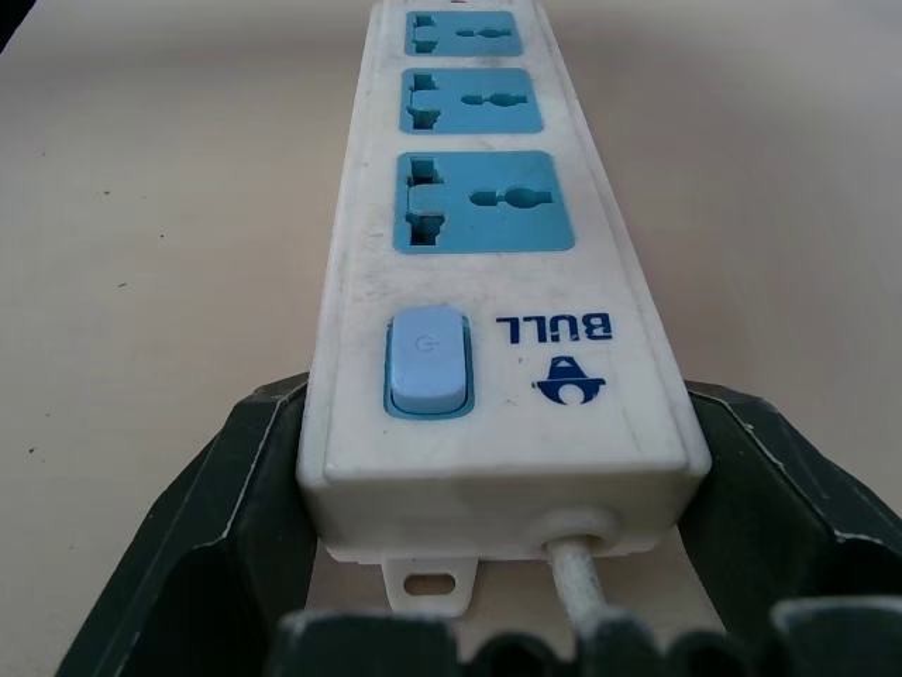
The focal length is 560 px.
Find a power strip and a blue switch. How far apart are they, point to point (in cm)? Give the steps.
Power strip: at (499, 409), depth ≈ 7.4 cm
Blue switch: at (427, 370), depth ≈ 7.4 cm
Difference across the image ≈ 1.1 cm
Depth difference = 7.4 - 7.4 = 0.0 cm
Total distance = √(difference across the image² + depth difference²) = √(1.1² + 0.0²) = 1.1 cm
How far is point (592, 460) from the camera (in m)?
0.07
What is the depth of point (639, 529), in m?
0.08
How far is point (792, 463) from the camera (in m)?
0.06
